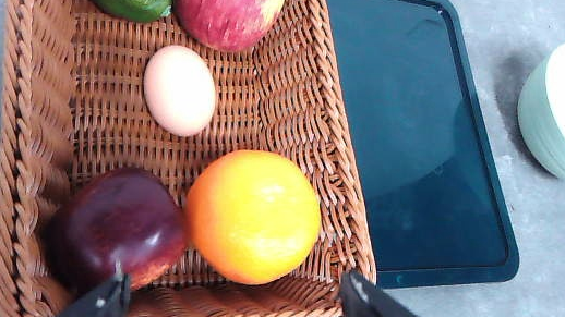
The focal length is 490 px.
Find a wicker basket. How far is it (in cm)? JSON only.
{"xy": [76, 119], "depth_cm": 30.5}
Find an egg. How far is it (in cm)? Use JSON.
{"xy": [178, 82], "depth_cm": 29.6}
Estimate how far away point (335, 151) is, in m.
0.311
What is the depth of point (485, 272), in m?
0.394
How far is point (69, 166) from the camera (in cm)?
29.3
